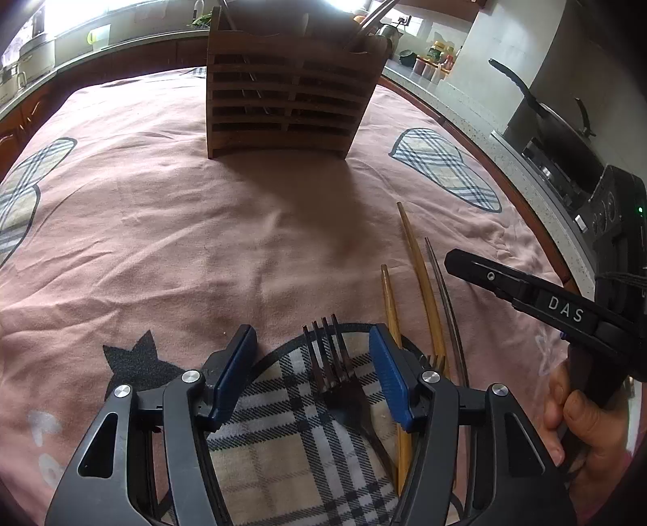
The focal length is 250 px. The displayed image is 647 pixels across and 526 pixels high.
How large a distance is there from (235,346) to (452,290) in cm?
15.9

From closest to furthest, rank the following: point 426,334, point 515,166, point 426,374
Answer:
1. point 426,374
2. point 426,334
3. point 515,166

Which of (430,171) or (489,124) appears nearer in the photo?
(430,171)

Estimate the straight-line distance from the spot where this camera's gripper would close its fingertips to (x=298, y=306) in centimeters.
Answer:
1.5

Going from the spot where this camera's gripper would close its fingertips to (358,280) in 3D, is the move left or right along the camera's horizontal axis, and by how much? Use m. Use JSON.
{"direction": "right", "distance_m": 0.030}

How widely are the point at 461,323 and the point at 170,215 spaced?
0.723ft

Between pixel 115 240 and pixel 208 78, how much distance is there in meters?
0.134

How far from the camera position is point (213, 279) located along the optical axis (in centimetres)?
13.2

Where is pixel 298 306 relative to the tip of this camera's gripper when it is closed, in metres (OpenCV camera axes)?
(-0.007, -0.012, 0.005)

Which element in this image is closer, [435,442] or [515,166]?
[435,442]

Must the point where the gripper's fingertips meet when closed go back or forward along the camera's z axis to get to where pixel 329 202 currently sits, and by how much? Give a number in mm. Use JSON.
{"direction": "forward", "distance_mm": 61}

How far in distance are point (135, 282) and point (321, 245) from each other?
119 mm

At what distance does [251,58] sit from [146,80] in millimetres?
385

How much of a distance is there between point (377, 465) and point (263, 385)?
7.6 centimetres

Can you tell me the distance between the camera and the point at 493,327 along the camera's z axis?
16.2cm

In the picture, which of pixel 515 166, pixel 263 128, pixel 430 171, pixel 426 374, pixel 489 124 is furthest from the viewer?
pixel 489 124

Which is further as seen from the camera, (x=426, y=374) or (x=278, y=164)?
(x=278, y=164)

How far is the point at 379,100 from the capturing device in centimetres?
42.1

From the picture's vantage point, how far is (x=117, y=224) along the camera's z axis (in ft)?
0.435

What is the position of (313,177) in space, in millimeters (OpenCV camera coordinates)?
(2, -76, 207)

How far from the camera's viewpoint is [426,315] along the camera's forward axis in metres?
0.152

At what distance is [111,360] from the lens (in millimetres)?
89

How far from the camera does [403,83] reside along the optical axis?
20.90 inches

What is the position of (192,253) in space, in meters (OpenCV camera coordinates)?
(-0.071, -0.007, 0.138)

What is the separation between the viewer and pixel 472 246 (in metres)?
0.208

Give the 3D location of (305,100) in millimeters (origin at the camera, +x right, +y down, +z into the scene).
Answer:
(-5, -139, 179)

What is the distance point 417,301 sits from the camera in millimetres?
156
